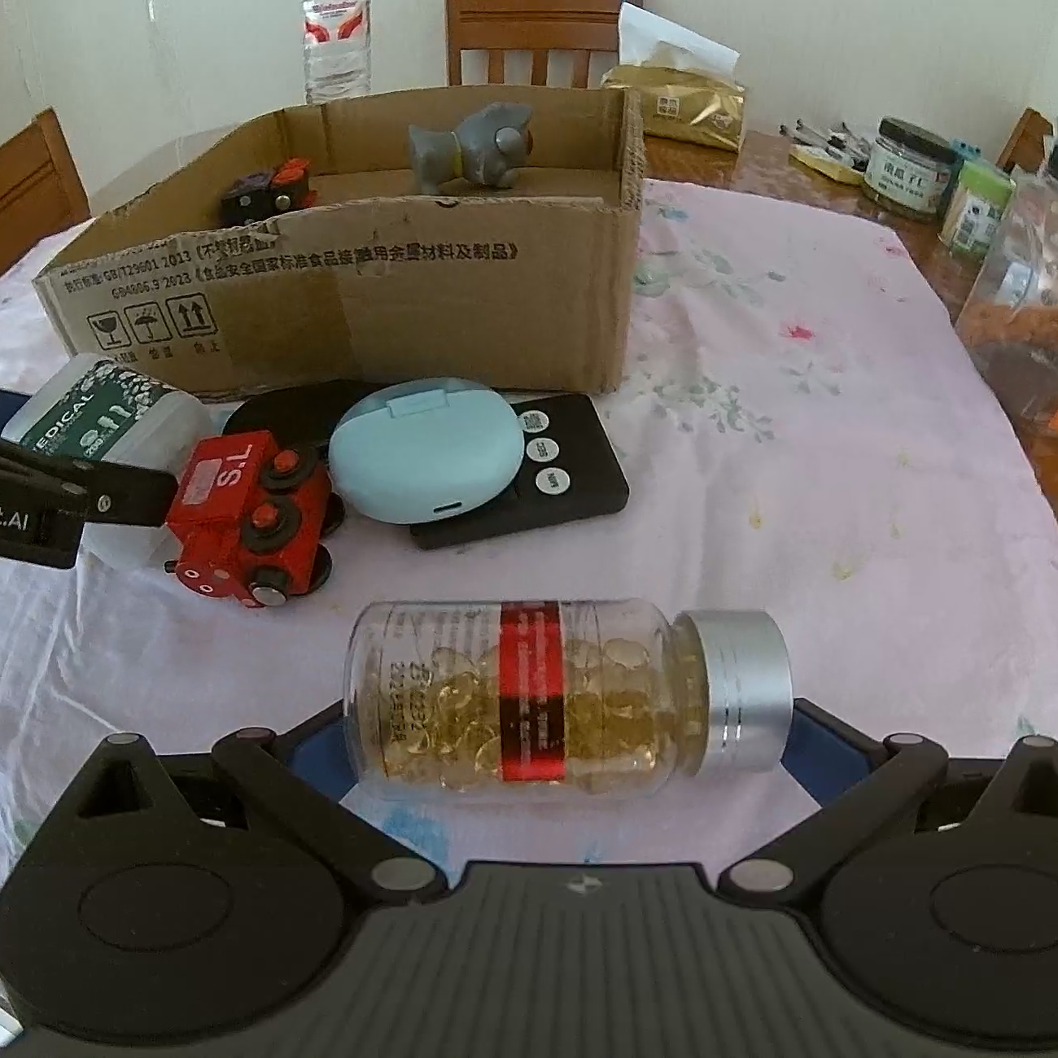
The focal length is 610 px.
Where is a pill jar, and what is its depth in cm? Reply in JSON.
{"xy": [465, 699], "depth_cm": 10.9}
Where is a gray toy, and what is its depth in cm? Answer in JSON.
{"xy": [488, 145], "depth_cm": 27.8}
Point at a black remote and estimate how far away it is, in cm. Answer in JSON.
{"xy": [570, 475], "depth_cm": 19.0}
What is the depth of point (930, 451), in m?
0.223
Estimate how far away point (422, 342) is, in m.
0.195
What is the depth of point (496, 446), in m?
0.171
